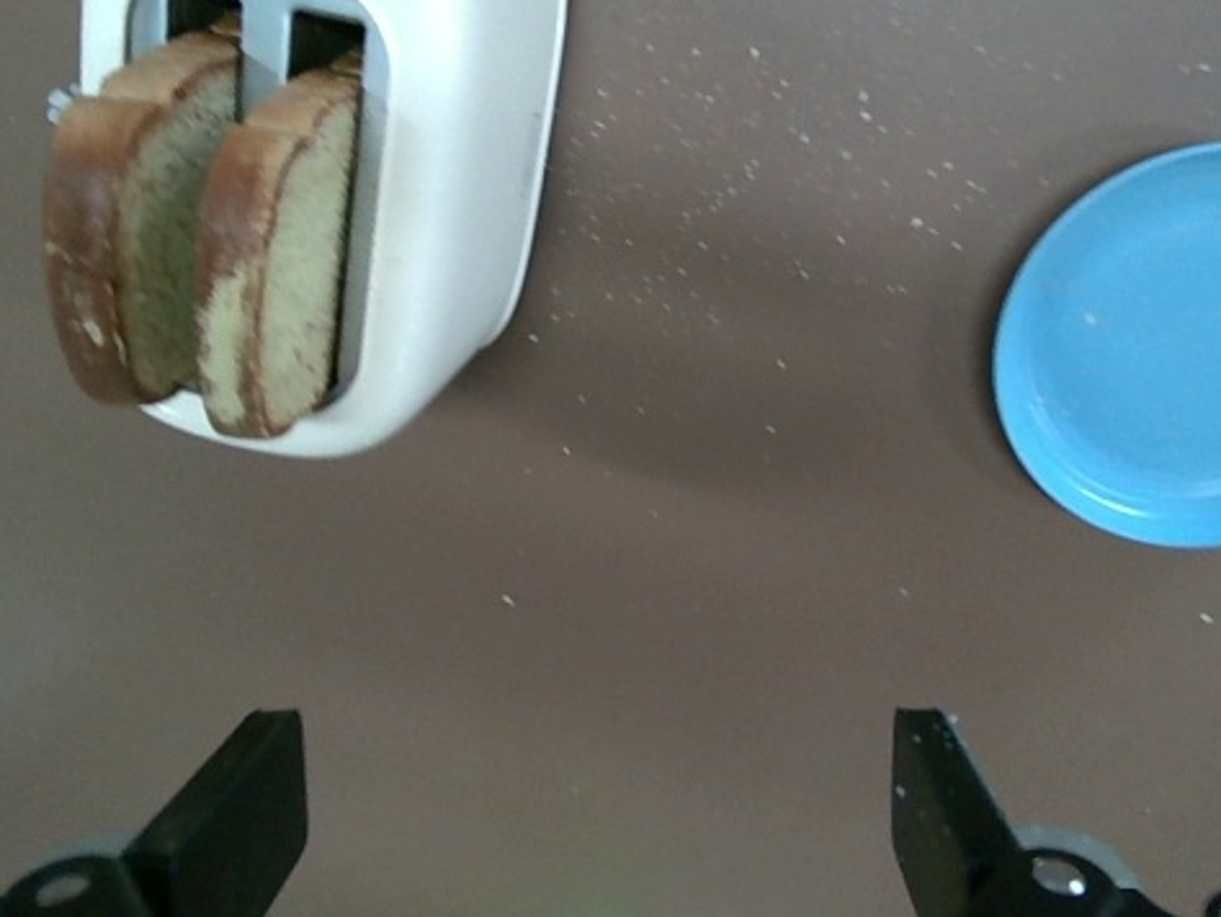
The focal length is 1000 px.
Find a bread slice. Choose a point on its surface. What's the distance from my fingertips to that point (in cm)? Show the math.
Where the fingertips would meet: at (603, 730), depth ≈ 16.4 cm
Bread slice: at (132, 148), depth ≈ 27.2 cm
Forward = object depth - fingertip depth = 27.2 - 16.4 = 10.8 cm
Right of the fingertips ≈ -13.6 cm
Down from the fingertips ≈ -11.9 cm
Total distance = sqrt(forward^2 + right^2 + down^2) = sqrt(10.8^2 + (-13.6)^2 + (-11.9)^2) = 21.1 cm
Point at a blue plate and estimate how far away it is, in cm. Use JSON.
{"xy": [1219, 343], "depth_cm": 47.5}
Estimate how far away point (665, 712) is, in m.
0.580
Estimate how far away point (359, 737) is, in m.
0.608
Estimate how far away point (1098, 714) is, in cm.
55.3
